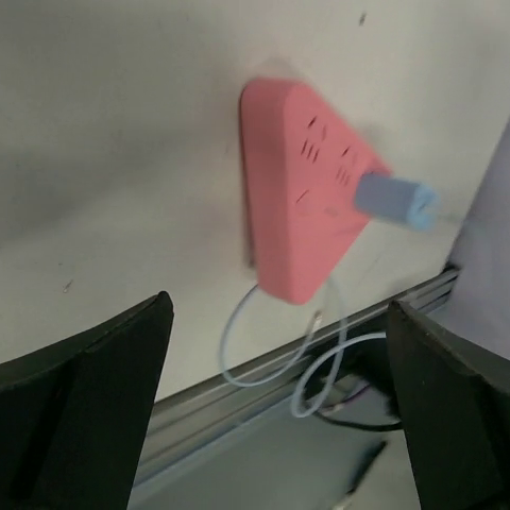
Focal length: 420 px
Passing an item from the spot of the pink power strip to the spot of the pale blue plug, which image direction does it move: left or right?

Right.

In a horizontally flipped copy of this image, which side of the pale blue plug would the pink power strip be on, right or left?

Right.

